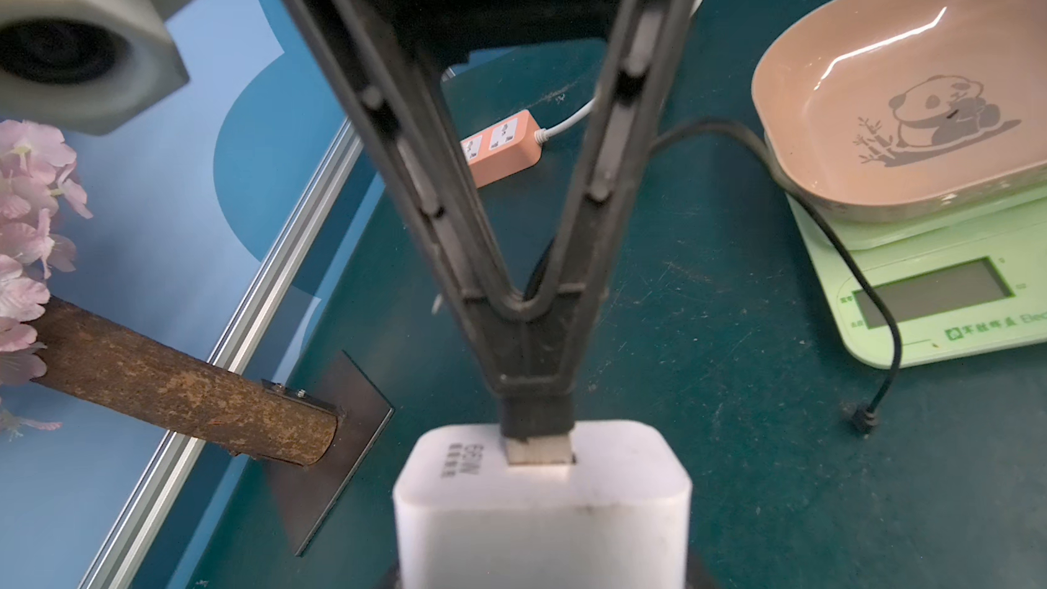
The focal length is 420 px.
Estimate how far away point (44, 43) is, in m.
0.070
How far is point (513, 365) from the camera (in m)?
0.068
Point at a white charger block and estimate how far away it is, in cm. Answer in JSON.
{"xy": [544, 555], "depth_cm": 6.4}
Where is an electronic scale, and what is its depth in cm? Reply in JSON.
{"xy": [1023, 268], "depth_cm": 18.1}
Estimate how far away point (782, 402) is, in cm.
22.2
